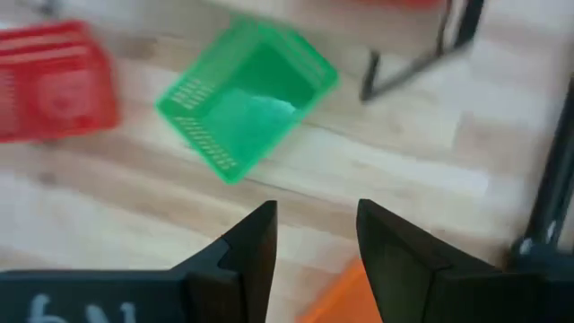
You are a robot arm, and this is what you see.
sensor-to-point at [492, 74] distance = 12.8 in
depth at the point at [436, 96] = 12.9 in
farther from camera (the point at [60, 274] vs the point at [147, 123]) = the point at [147, 123]
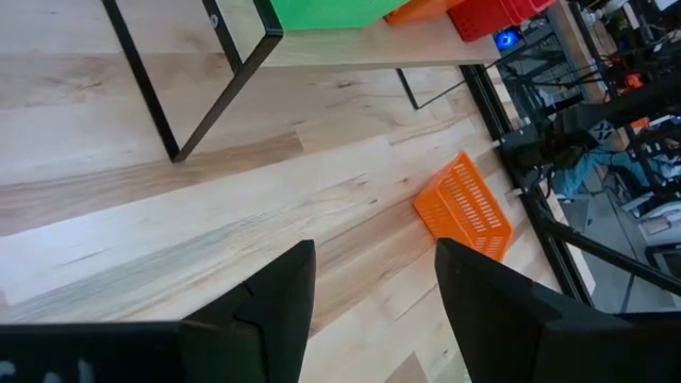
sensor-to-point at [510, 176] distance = 28.0 in
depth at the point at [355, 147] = 17.7 in
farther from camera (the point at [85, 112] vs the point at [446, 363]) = the point at [446, 363]
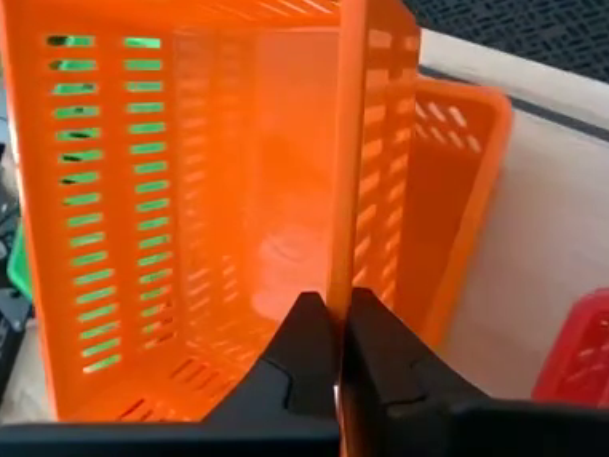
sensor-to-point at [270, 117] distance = 7.1 in
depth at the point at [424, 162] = 8.5 in
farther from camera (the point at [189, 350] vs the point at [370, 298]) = the point at [189, 350]
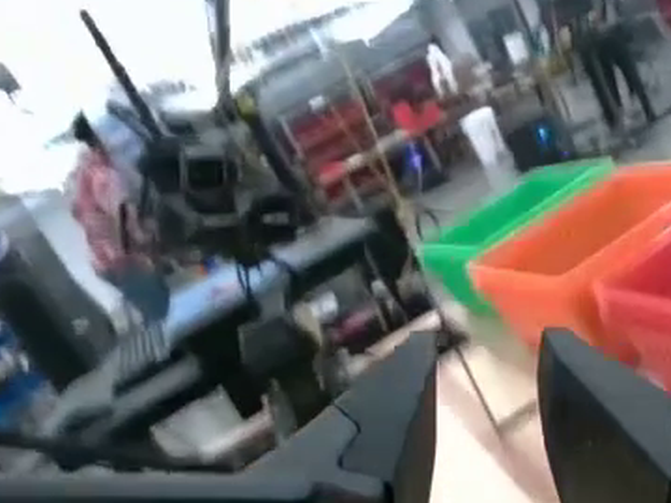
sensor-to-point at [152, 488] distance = 1.5 in
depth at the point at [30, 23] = 145.7 in
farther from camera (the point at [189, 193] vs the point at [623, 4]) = the point at [623, 4]
